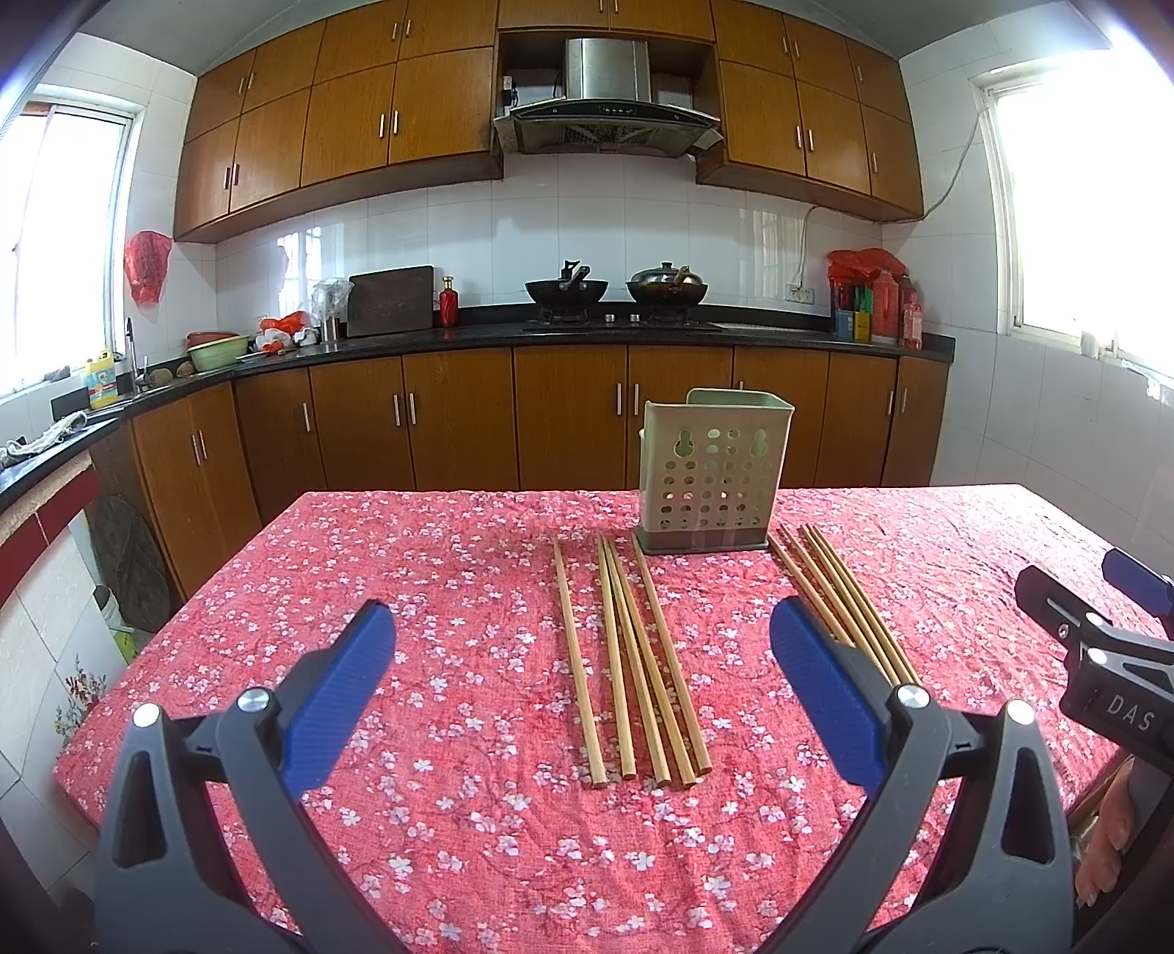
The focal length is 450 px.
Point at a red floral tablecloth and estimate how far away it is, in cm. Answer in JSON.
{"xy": [439, 587], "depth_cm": 35.7}
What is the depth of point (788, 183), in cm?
150.5
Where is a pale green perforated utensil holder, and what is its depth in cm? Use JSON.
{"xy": [709, 470], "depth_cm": 37.9}
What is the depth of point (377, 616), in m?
0.098
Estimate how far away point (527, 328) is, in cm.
153.5
